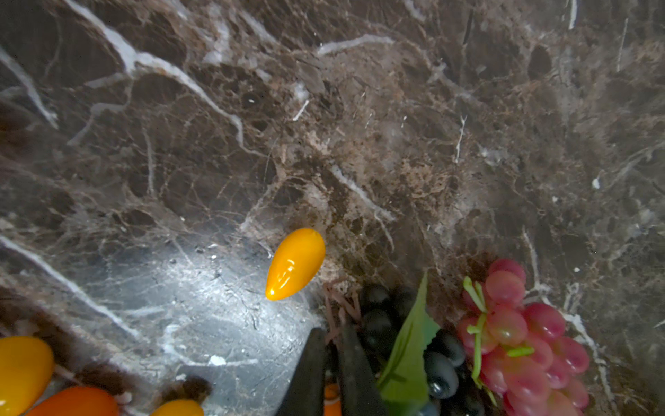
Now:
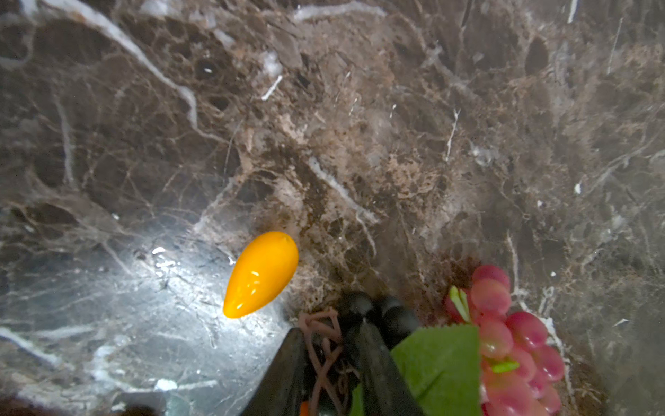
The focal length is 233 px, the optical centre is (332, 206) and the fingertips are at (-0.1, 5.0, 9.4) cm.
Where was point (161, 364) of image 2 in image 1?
[214, 342]
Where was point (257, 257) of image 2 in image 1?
[291, 250]
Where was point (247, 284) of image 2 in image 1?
[284, 272]
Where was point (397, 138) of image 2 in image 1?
[408, 144]
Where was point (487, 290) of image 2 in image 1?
[500, 281]
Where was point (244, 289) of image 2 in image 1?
[281, 277]
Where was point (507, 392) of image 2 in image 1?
[522, 375]
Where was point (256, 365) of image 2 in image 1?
[290, 347]
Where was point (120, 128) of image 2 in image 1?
[187, 150]
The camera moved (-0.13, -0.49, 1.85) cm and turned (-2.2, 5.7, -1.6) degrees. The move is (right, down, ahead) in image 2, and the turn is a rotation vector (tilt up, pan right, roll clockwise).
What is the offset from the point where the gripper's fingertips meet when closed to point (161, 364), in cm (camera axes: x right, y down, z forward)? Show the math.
In image 1: (214, 342)
Lens distortion: small
Without the rotation = (214, 342) rotated by (2.2, -5.7, 1.6) degrees = (182, 334)
Parallax in y = 334 - 364 = -30 px
Pixels from centre = 334 - 206 = 128 px
Depth = (focal length * move down - pixels from centre * move ahead) / parallax = (233 * (-0.49) - 128 * 1.85) / (-30) = (-114.17 - 236.8) / (-30) = -350.97 / (-30) = 11.7 cm
Right of the camera ≈ -8.6 cm
Down from the camera ≈ 7.5 cm
From the fingertips = (right, down, depth) - fingertips = (-8.6, 7.5, 11.7) - (-0.1, 5.0, 9.4) = (-8.5, 2.5, 2.3) cm
Between the fingers? no
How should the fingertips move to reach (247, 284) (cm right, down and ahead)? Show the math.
In image 1: (284, 272)
Lens distortion: small
Without the rotation = (284, 272) rotated by (2.2, -5.7, 1.6) degrees = (258, 262)
Parallax in y = 262 - 284 = -22 px
Pixels from centre = 262 - 206 = 56 px
Depth = (focal length * move down - pixels from centre * move ahead) / parallax = (233 * (-0.49) - 56 * 1.85) / (-22) = (-114.17 - 103.6) / (-22) = -217.77 / (-22) = 9.9 cm
Right of the camera ≈ -3.6 cm
Down from the camera ≈ 3.1 cm
From the fingertips = (right, down, depth) - fingertips = (-3.6, 3.1, 9.9) - (-0.1, 5.0, 9.4) = (-3.5, -1.9, 0.5) cm
Between the fingers? maybe
